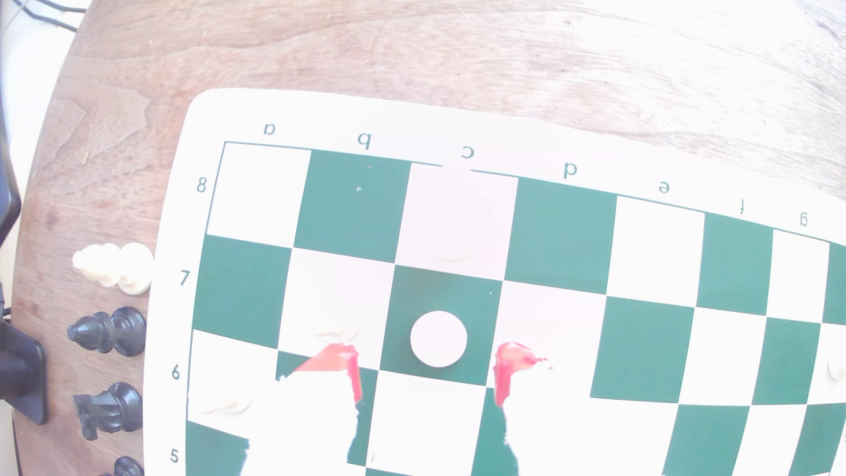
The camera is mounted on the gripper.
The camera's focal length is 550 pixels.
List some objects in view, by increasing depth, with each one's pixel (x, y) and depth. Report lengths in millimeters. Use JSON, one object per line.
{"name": "black plastic part", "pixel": [118, 408], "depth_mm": 169}
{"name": "black chess piece", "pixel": [124, 331], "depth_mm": 176}
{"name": "white chess piece", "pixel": [130, 266], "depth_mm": 178}
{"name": "white chess piece", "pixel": [439, 339], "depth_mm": 181}
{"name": "white chess piece", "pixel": [213, 401], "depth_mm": 183}
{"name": "green and white chessboard", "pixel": [692, 309], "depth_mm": 185}
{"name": "white chess piece", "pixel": [339, 327], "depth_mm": 186}
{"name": "white chess piece", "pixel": [458, 192], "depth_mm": 190}

